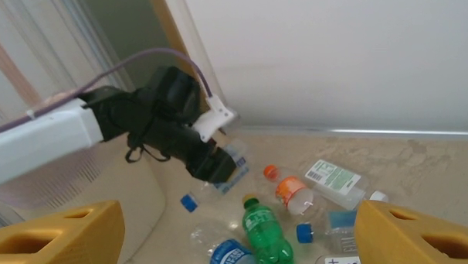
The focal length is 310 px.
Is the green bottle left or right of the gripper, and by how much, in cm? Return JSON. Count right as positive.
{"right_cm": 5.4}
wrist cam: the green bottle above or below the jaws' center line, how far
Answer in cm. Return JSON. Use signs: + is up.
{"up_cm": -34.8}
Distance of the green bottle from the lens, in cm? Return JSON.
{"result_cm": 47.4}
